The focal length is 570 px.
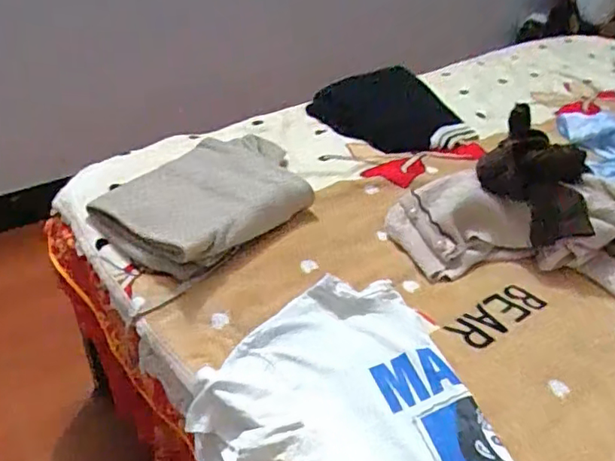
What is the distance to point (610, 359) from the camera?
2.288 feet

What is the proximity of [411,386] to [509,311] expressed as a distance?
20.5cm

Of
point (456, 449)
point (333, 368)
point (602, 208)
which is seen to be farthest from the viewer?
point (602, 208)

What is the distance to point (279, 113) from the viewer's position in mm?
1250

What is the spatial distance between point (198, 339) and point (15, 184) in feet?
3.761

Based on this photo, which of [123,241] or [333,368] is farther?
[123,241]

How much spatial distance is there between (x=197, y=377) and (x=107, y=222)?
1.110ft

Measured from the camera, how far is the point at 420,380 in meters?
0.648

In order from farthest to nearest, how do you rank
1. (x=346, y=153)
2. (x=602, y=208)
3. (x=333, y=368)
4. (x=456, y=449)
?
(x=346, y=153) → (x=602, y=208) → (x=333, y=368) → (x=456, y=449)

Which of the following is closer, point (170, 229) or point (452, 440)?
point (452, 440)

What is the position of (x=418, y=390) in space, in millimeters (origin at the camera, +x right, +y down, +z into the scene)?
(124, 180, 641)

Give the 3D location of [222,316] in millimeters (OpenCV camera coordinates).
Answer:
(-114, 115, 768)

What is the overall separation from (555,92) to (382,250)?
2.829 feet

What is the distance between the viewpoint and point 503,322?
0.755 metres

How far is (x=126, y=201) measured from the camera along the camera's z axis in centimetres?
93.6

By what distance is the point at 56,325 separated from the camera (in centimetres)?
129.8

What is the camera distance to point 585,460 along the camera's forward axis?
0.585 meters

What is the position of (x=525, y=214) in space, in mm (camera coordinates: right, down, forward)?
(319, -23, 838)

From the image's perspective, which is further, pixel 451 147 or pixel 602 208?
pixel 451 147

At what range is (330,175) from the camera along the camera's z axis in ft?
3.448

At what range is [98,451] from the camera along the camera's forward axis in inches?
53.77

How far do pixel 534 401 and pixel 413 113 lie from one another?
98.9 centimetres

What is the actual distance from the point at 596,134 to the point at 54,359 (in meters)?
1.298
